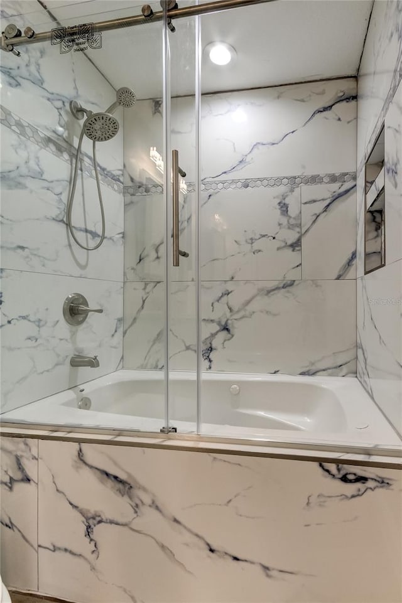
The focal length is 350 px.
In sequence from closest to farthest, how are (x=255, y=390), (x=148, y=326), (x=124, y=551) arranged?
(x=124, y=551)
(x=148, y=326)
(x=255, y=390)

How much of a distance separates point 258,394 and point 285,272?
2.29ft

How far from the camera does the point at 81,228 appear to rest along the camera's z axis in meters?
1.55

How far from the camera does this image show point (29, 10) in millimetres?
1380

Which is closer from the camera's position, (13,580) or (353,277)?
(13,580)

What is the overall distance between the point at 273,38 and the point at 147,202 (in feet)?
3.63

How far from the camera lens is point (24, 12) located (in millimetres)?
1365

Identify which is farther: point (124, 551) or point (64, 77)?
point (64, 77)

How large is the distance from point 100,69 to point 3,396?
51.5 inches

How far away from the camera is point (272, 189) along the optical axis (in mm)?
2018

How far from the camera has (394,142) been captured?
1119 millimetres

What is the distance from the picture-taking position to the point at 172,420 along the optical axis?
3.74 feet

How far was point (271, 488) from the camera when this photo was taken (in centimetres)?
94

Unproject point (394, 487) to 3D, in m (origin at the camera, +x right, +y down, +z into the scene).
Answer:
(0.48, 0.46, 0.88)

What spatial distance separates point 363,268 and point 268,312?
0.56 meters

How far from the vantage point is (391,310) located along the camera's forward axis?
116cm

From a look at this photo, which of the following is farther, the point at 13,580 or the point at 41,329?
the point at 41,329

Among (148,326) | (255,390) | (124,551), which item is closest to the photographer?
(124,551)

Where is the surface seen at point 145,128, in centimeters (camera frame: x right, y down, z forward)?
(-21, -64, 131)

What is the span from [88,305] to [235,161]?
3.93 ft

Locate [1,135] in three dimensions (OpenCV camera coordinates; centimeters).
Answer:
(-75, -62, 133)

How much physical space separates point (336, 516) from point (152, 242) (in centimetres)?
100

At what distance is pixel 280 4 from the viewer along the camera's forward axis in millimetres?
1497
